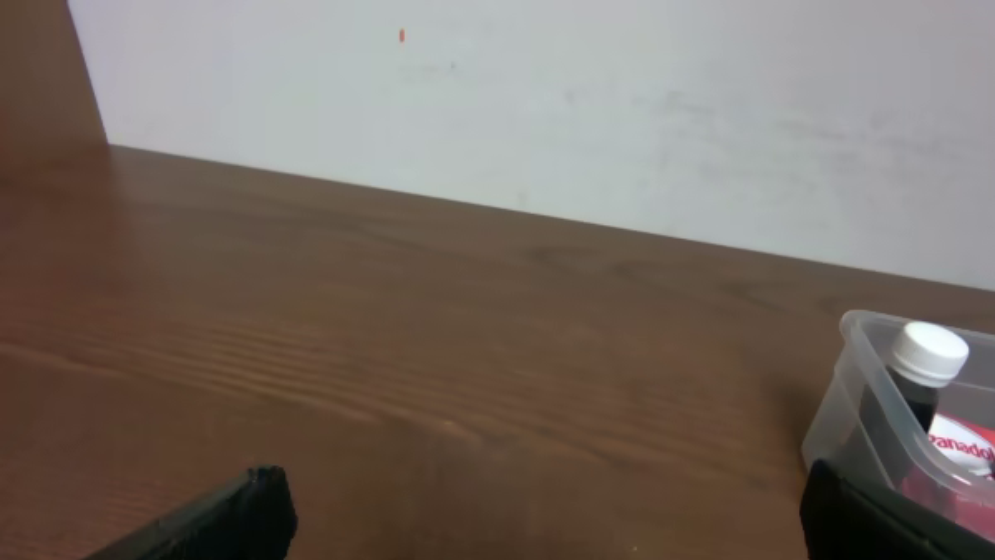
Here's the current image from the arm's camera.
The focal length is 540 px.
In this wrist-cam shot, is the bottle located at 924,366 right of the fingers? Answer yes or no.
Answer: yes
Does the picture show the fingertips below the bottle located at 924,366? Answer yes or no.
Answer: yes
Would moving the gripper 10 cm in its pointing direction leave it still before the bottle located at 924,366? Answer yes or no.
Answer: yes
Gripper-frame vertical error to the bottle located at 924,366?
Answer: 7.3 cm down
